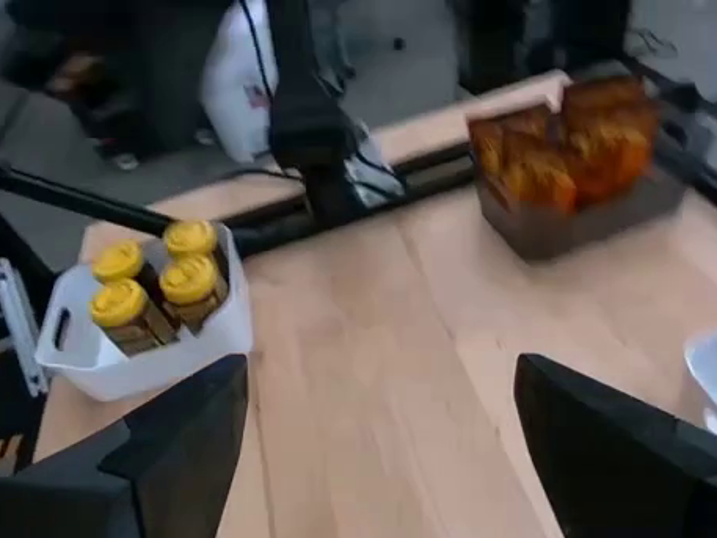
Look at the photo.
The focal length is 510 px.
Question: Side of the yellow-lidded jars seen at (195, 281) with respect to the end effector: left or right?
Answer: left

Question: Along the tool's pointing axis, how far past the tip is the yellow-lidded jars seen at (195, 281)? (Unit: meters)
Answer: 0.325

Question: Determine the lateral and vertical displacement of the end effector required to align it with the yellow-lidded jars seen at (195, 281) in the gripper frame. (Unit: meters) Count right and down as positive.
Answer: [-0.132, 0.100]

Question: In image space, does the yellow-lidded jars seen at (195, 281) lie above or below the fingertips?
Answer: above

